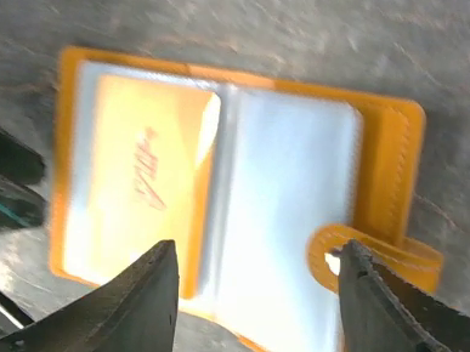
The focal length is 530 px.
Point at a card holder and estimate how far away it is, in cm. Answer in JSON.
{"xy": [385, 147], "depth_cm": 18.3}
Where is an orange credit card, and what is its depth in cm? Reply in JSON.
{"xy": [157, 117], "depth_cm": 20.6}
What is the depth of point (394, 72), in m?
0.18
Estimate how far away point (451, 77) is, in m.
0.18
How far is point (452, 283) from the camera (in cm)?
19.0
